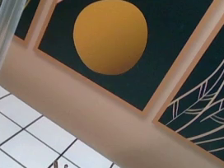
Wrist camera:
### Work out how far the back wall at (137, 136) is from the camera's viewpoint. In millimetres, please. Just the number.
820

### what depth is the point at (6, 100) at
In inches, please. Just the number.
29.6

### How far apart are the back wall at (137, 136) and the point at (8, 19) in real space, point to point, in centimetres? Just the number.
43.9

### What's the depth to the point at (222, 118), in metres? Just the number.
0.759

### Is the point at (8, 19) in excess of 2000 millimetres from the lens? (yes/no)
no

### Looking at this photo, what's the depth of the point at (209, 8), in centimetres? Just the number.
71.2

